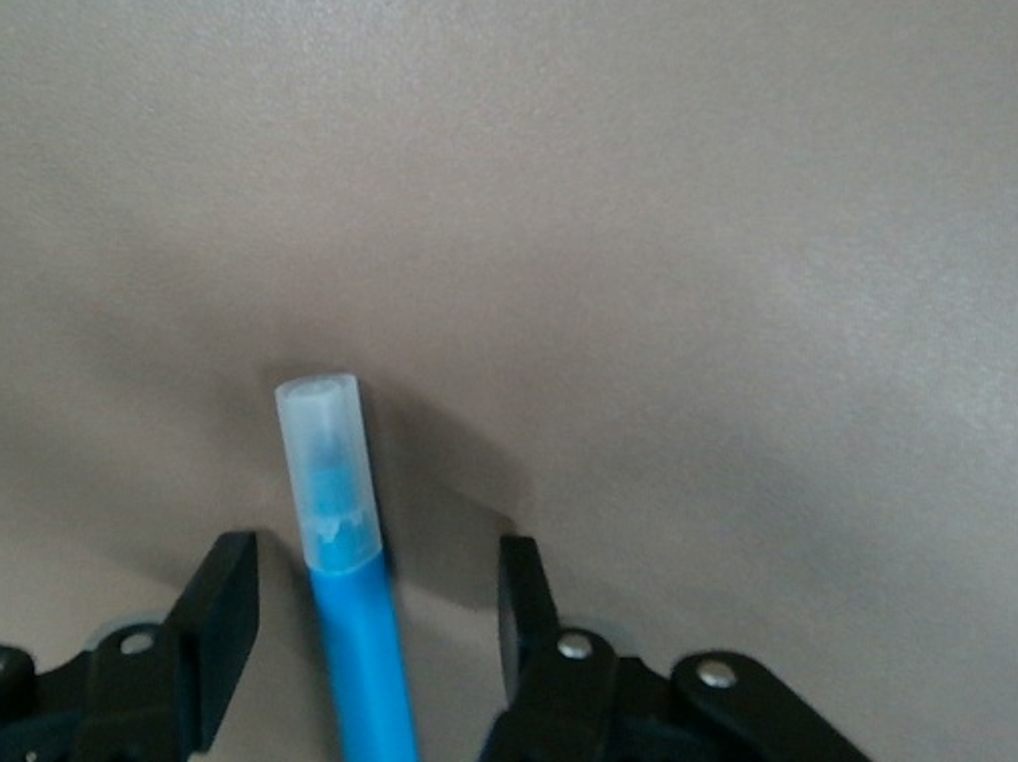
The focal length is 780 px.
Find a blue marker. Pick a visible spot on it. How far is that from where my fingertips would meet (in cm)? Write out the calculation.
Where the fingertips would meet: at (382, 580), depth ≈ 16.4 cm
Blue marker: at (318, 409), depth ≈ 14.5 cm
Forward = object depth - fingertip depth = 14.5 - 16.4 = -1.9 cm
Right of the fingertips ≈ -1.0 cm
Down from the fingertips ≈ -3.9 cm
Total distance = √(forward² + right² + down²) = √((-1.9)² + (-1.0)² + (-3.9)²) = 4.5 cm
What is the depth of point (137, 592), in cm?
16.1
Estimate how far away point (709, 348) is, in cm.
14.9
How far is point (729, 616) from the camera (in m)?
0.159
